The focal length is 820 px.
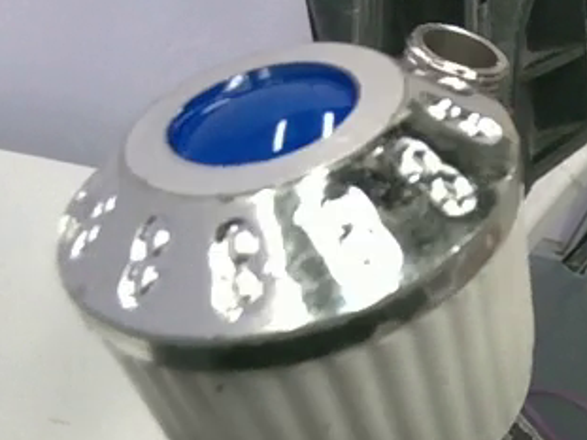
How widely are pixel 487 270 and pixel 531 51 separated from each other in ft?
0.548

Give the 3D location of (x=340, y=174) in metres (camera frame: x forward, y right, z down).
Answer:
(0.060, 0.004, -0.003)

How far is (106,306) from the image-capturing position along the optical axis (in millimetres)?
59

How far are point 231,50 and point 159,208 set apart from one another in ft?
2.589

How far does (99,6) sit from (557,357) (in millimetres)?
554

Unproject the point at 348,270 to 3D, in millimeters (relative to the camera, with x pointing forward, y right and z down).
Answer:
(55, 4, 3)

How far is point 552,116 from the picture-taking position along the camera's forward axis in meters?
0.219

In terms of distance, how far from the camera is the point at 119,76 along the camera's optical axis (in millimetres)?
849

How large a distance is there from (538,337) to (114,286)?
0.818 metres

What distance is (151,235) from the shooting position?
61mm

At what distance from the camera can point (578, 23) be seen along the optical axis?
214mm

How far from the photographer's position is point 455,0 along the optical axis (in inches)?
8.51

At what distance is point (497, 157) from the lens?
62 millimetres

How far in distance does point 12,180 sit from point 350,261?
0.807m

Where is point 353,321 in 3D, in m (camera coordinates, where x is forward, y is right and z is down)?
(0.053, 0.004, 0.007)

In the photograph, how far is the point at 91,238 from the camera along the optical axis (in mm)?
64

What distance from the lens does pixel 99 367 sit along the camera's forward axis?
2.227 ft
